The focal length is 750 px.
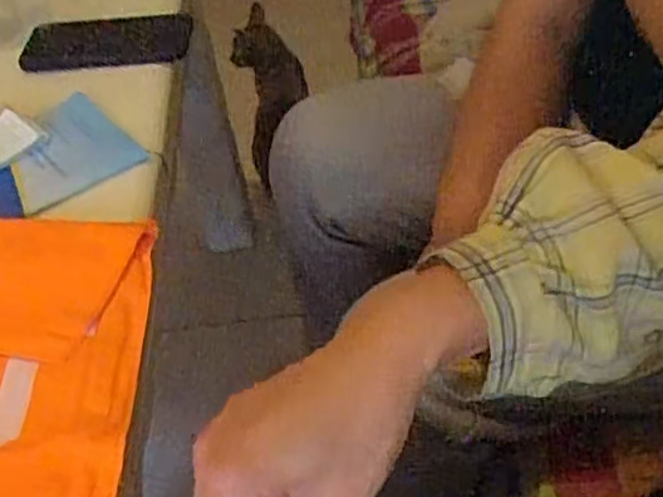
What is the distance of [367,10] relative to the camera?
1335 mm

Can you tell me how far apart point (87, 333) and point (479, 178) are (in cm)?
57.5

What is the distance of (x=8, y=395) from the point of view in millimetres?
442

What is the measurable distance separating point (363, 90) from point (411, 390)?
0.576 metres

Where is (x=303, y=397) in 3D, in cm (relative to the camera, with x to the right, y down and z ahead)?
(-1.1, 6.0, 31.0)

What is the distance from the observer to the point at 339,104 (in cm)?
84.6

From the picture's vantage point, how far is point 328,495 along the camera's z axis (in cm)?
31.3

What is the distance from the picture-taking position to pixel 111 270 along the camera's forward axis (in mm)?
499

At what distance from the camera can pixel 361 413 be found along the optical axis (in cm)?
31.1

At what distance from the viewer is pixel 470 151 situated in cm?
88.4

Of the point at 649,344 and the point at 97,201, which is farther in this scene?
the point at 97,201

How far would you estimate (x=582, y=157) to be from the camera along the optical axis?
351 millimetres

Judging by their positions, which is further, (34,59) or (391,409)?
(34,59)

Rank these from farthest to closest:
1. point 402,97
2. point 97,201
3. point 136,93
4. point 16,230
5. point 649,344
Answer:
point 402,97, point 136,93, point 97,201, point 16,230, point 649,344

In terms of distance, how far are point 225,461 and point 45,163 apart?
0.401 m

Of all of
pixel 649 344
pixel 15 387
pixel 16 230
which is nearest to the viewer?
pixel 649 344

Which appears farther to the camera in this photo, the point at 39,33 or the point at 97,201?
the point at 39,33

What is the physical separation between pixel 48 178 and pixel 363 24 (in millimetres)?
859

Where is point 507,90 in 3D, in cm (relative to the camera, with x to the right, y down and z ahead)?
(20.0, -17.9, 83.5)

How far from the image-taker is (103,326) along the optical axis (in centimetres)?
47.5

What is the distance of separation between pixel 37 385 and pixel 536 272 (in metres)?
0.294

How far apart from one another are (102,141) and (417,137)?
0.383 meters

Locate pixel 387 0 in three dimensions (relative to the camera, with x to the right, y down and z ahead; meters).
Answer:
(0.100, -0.442, 1.307)
